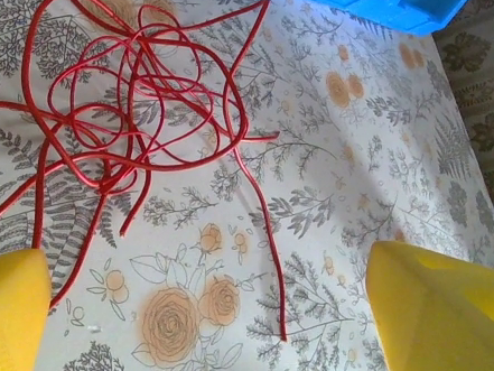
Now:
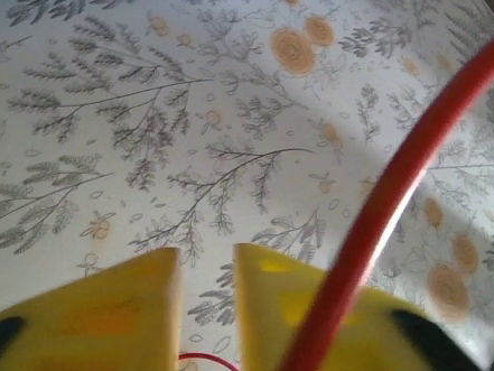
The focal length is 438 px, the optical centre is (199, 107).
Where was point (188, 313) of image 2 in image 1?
[249, 214]
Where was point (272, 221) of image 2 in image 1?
[305, 187]
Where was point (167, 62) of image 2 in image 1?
[267, 58]
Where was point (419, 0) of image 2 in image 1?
[421, 99]
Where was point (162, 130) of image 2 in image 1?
[256, 97]
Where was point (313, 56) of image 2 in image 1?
[348, 99]
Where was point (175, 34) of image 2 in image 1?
[274, 43]
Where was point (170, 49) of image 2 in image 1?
[270, 52]
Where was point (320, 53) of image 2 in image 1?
[353, 100]
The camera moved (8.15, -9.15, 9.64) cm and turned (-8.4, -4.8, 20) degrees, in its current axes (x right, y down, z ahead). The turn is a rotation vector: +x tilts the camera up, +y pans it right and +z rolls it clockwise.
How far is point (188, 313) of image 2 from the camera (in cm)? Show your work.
Same point in image 1: (249, 214)
Lens distortion: small
With the camera's turn undone = (249, 214) rotated by (8.4, 4.8, -20) degrees = (307, 121)
Shift in y = 121 - 313 = -192 px
Pixels from centre = 121 - 107 = 14 px
Depth = (focal length * move down - pixels from centre * move ahead) / shift = (438 * (-9.15) - 14 * 9.64) / (-192) = (-4007.7 - 134.96) / (-192) = -4142.66 / (-192) = 21.6 cm
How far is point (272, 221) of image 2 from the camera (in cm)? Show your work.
Same point in image 1: (305, 187)
Lens distortion: small
With the camera's turn undone = (305, 187) rotated by (8.4, 4.8, -20) degrees = (353, 76)
Shift in y = 76 - 221 = -145 px
Pixels from centre = 76 - 107 = -31 px
Depth = (focal length * move down - pixels from centre * move ahead) / shift = (438 * (-9.15) - (-31) * 9.64) / (-145) = (-4007.7 - (-298.84)) / (-145) = -3708.86 / (-145) = 25.6 cm
